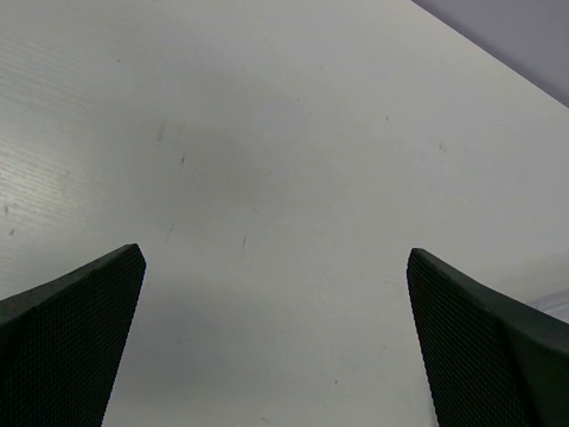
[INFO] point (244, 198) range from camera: 0.404 m
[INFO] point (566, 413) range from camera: 0.063 m
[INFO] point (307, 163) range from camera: 0.436 m
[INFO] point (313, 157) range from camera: 0.439 m
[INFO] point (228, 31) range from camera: 0.403 m
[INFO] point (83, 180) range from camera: 0.344 m
